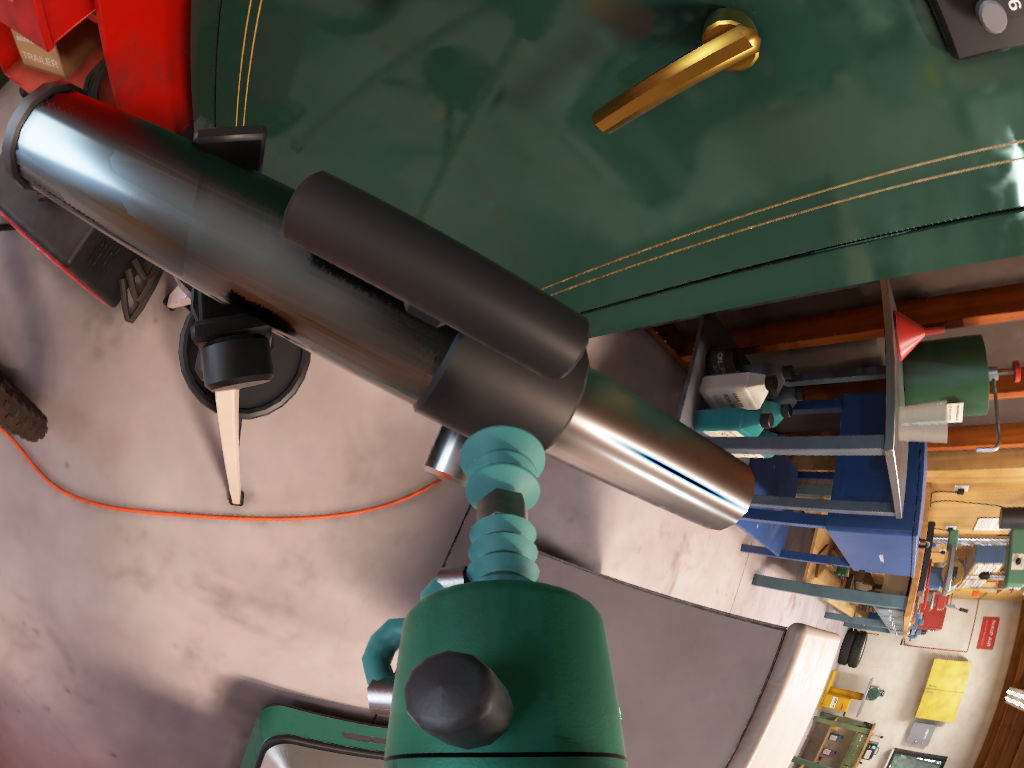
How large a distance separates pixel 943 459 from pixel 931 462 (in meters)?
0.064

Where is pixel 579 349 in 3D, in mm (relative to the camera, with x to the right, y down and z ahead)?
(18, -9, 116)

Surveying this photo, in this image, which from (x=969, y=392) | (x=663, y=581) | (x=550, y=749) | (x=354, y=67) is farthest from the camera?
(x=663, y=581)

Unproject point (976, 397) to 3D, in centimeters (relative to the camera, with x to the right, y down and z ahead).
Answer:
(107.4, 3.1, 56.5)

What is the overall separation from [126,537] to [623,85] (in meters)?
1.032

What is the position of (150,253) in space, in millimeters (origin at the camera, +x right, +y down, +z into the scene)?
(-135, -49, 114)

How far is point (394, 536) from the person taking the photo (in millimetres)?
881

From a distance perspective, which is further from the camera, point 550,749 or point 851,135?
point 851,135

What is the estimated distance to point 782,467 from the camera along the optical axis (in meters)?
1.579

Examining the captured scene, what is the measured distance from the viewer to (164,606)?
57.6 centimetres

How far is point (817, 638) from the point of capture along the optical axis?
1.524 feet

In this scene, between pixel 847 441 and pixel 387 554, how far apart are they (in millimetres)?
971

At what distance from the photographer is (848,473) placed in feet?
3.161

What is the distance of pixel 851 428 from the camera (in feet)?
3.338

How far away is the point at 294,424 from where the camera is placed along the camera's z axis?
0.783 m

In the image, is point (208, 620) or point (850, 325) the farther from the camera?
point (850, 325)

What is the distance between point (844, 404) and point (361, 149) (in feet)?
4.697

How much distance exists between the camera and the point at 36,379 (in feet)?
1.511

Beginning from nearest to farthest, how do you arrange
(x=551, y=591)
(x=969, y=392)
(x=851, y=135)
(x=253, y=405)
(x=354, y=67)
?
(x=551, y=591), (x=851, y=135), (x=354, y=67), (x=253, y=405), (x=969, y=392)

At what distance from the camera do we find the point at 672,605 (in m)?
0.621

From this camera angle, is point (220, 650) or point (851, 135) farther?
point (220, 650)

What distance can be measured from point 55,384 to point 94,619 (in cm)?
48.1

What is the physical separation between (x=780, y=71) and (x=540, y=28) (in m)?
0.177
